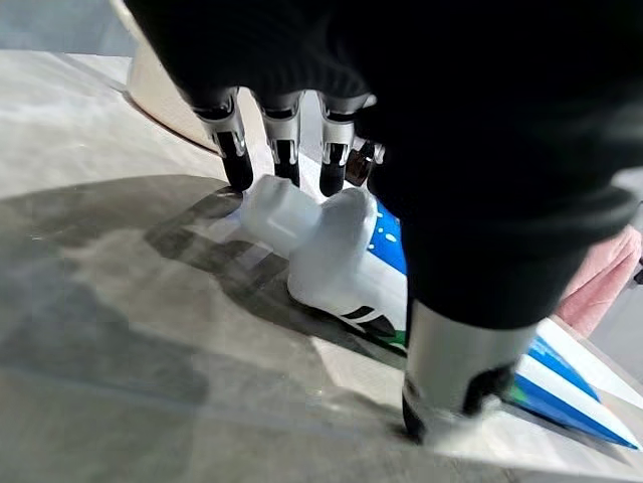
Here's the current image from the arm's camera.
The spot at pixel (512, 401) is how far from the camera in centimeters? Answer: 17.8 cm
how far away is the spot at pixel (148, 390) from the camera in this shot
Measure in centimeters. Answer: 6.2 cm
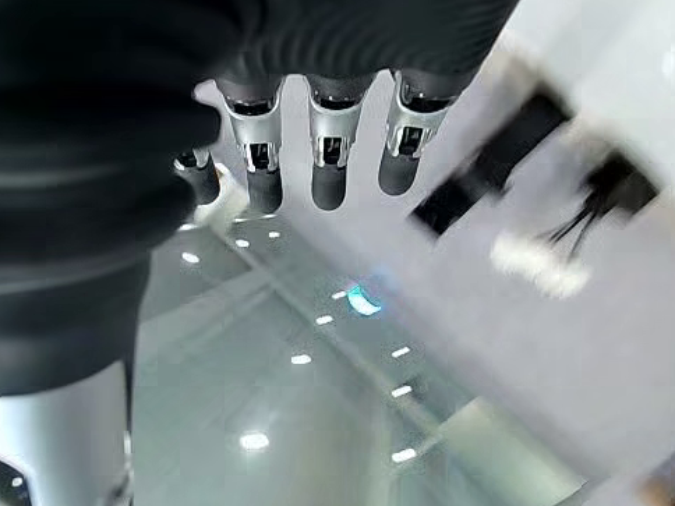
The spot at pixel (427, 39) is how far from the camera in centimeters? Answer: 9.9 cm
how far away is the spot at pixel (615, 163) from the camera in this shot
Measure in centimeters. Answer: 50.3 cm
